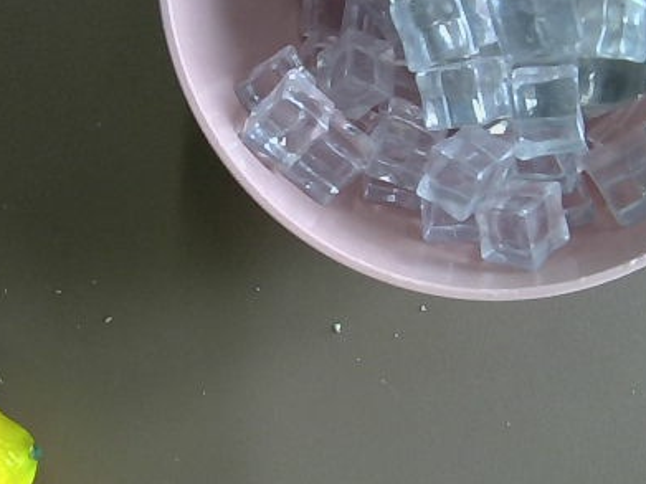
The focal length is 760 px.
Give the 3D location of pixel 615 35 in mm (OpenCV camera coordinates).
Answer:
(89, -63, 234)

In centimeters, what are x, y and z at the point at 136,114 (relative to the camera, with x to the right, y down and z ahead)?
(-8.0, -5.4, 32.2)

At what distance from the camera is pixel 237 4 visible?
274mm

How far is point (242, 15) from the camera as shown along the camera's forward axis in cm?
27.7

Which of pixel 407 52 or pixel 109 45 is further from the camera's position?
pixel 109 45

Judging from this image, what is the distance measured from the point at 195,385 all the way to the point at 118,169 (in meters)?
0.10

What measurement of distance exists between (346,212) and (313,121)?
0.04 metres

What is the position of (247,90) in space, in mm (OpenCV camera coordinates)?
(-27, -53, 265)

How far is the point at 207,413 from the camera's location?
1.091 ft

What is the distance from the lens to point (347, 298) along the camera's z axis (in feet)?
1.08

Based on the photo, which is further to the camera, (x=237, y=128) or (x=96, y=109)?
(x=96, y=109)

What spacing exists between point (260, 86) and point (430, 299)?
0.12 meters

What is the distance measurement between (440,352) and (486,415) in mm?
34

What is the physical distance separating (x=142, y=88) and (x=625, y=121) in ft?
0.62

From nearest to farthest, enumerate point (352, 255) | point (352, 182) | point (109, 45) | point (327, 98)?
point (352, 255), point (327, 98), point (352, 182), point (109, 45)

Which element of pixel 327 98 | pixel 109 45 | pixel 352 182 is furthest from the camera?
pixel 109 45

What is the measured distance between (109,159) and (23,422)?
12.1 centimetres

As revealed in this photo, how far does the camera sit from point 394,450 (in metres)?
0.33

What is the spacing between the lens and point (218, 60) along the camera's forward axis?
0.25 metres

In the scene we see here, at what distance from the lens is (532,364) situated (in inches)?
13.07

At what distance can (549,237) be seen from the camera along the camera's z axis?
0.25 metres

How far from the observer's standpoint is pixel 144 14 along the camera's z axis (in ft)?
1.05

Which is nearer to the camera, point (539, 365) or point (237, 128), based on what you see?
point (237, 128)
